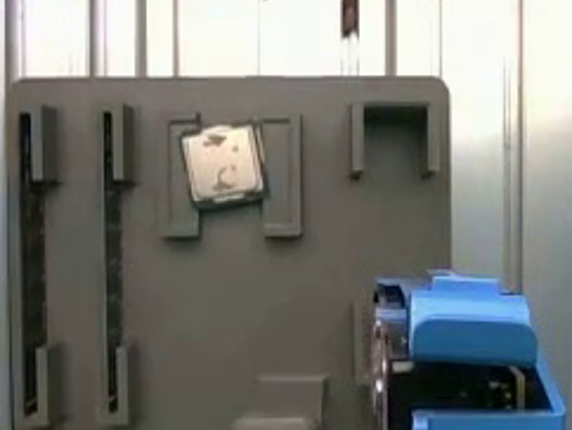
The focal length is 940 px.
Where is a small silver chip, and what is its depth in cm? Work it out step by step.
Location: (225, 164)
Edges: (219, 126), (229, 203)
Apparent span = √((229 − 219)² + (203 − 126)²) = 78 px
True span ≈ 3.6 cm
Distance from the camera = focal length × true span ÷ apparent span = 940 × 3.6 ÷ 78 = 43.4 cm
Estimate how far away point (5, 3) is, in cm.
44.4
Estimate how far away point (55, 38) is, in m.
0.443
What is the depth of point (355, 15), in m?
0.453
